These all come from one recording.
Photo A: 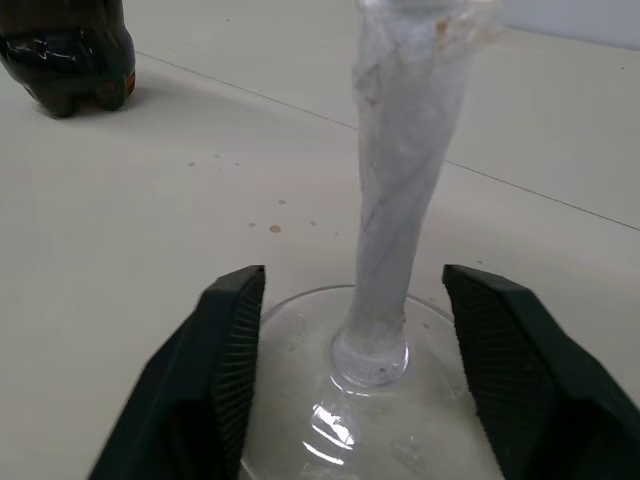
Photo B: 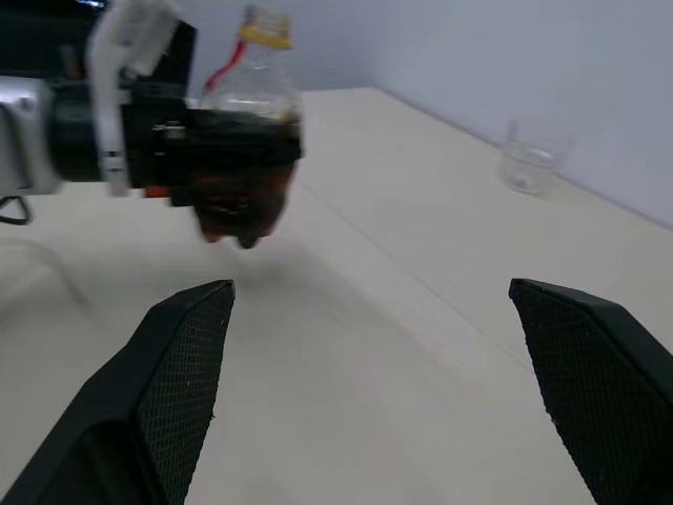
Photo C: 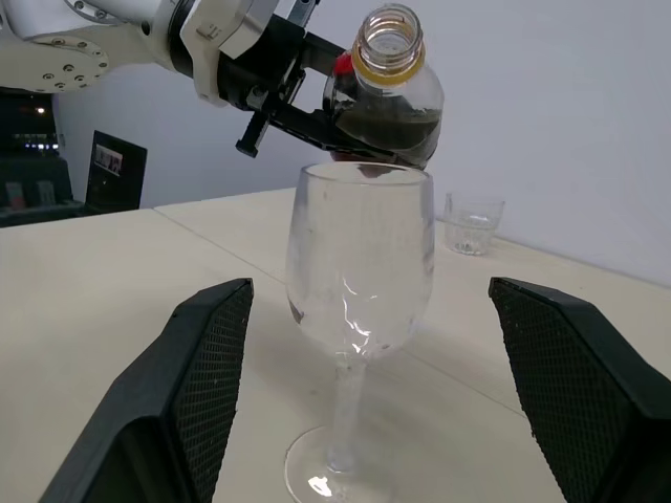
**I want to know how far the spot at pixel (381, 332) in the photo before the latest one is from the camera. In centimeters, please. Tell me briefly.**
Roughly 31.7 cm from the viewpoint.

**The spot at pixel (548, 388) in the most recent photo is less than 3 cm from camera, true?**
No

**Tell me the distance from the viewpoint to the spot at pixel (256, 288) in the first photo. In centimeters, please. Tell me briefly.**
Its depth is about 9.1 cm.

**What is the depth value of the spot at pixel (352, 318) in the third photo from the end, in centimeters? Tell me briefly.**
About 9.1 cm.

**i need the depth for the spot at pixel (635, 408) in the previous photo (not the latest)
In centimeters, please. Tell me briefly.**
Looks like 6.3 cm.

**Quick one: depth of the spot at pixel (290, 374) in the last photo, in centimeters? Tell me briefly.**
It's roughly 32.2 cm from the lens.

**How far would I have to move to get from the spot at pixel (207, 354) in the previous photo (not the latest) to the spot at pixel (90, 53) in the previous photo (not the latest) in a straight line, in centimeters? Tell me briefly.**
My estimate is 17.7 cm.

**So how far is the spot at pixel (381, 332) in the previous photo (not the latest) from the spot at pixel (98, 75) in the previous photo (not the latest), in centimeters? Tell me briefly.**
24.0 cm

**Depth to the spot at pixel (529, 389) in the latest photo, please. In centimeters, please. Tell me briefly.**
I'd say 8.5 cm.

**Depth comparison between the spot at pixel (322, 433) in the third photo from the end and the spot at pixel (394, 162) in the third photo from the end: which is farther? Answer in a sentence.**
The spot at pixel (322, 433) in the third photo from the end is further away.

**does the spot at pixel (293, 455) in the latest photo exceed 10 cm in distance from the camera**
Yes

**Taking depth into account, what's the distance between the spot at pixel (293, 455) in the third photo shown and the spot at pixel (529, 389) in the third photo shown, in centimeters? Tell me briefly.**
roughly 20.4 cm

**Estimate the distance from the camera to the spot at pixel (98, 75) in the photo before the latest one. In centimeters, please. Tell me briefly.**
Looks like 19.4 cm.

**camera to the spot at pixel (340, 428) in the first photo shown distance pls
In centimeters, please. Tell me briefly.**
Its depth is about 9.0 cm.

